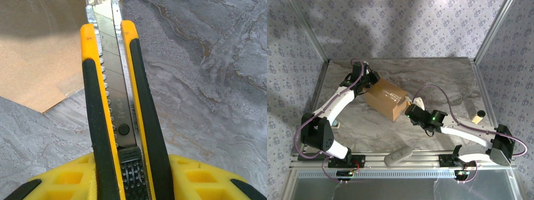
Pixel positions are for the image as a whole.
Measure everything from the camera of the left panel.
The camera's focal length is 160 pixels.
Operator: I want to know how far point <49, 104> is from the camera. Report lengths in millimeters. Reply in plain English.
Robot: Judging by eye, point <49, 104> is 215 mm from the camera.
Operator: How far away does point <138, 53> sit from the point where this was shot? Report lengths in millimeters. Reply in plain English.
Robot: Point <138, 53> appears at a camera distance of 81 mm.
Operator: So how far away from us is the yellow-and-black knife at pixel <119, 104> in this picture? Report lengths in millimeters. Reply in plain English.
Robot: The depth of the yellow-and-black knife at pixel <119, 104> is 84 mm.
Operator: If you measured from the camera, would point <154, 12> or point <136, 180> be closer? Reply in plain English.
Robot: Of point <154, 12> and point <136, 180>, the lower depth value goes to point <136, 180>.
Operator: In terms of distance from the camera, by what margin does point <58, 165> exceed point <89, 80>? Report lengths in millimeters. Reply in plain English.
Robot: In this image, point <58, 165> is behind point <89, 80> by roughly 139 mm.
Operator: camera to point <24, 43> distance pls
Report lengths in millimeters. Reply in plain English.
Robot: In this image, the depth of point <24, 43> is roughly 111 mm.
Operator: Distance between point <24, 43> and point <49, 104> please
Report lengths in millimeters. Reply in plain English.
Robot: In the real scene, point <24, 43> and point <49, 104> are separated by 119 mm, point to point.
